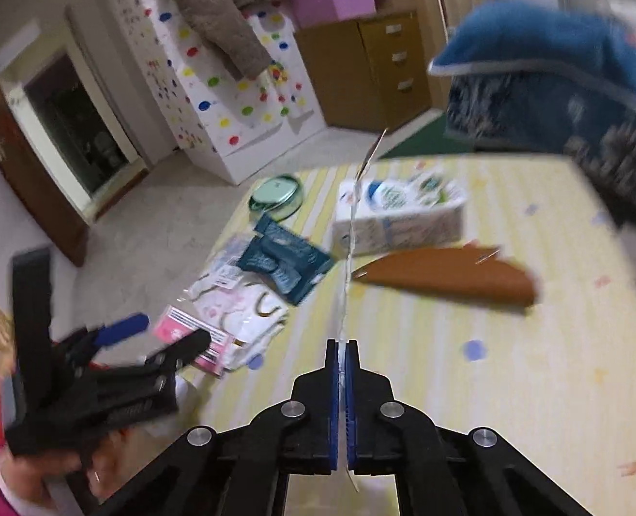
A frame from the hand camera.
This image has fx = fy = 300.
camera proximity the table at (x=507, y=336) vs point (x=300, y=319) = the table at (x=507, y=336)
range to point (x=214, y=186) = 154.7 centimetres
point (x=579, y=397) depth estimate = 12.2 centimetres
deeper of point (x=582, y=228) and point (x=187, y=279) = point (x=187, y=279)
point (x=508, y=272) observed depth = 18.1 centimetres
